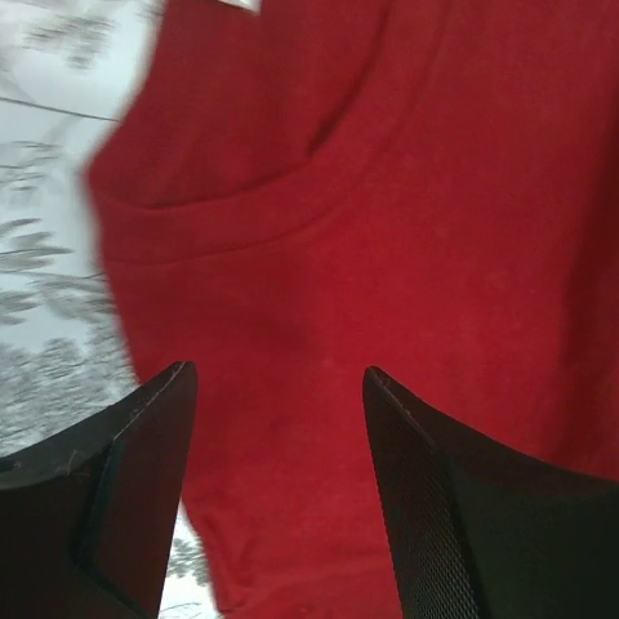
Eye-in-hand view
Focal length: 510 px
Please find the distance between the red cloth at 426,190 and the gripper's fingertips.

approximately 3.7 inches

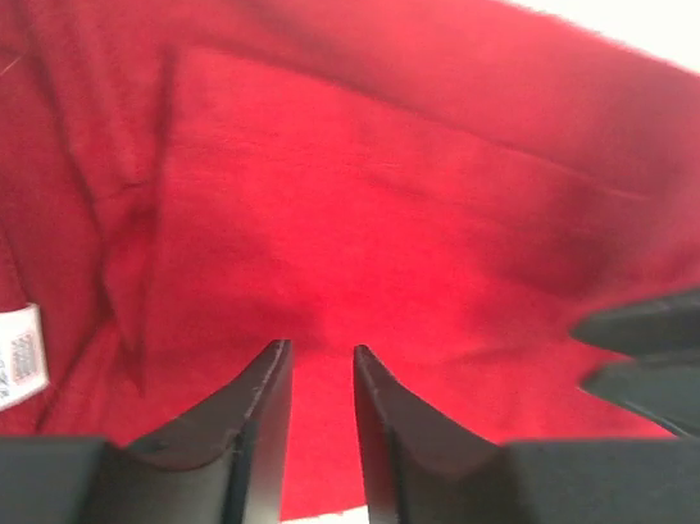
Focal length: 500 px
Please find the distance between the white label at 1,351 and the gripper's fingertips.

approximately 3.4 inches

